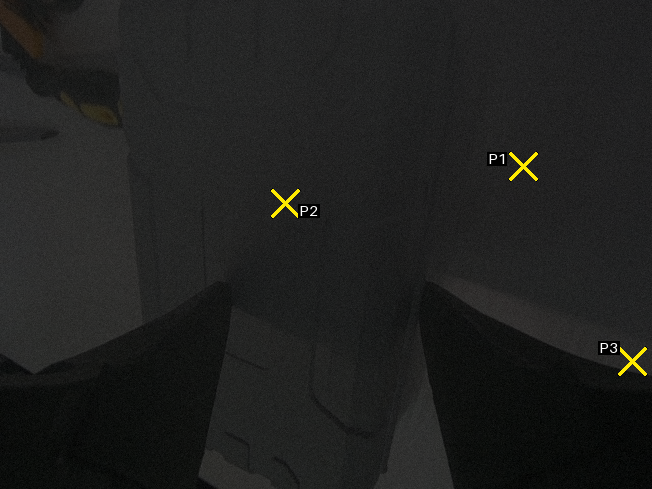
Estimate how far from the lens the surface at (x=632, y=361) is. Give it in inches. approximately 5.5 inches
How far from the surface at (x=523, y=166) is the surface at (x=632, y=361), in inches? approximately 3.1 inches
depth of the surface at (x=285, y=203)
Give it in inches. approximately 4.9 inches
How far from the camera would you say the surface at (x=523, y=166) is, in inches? approximately 5.4 inches
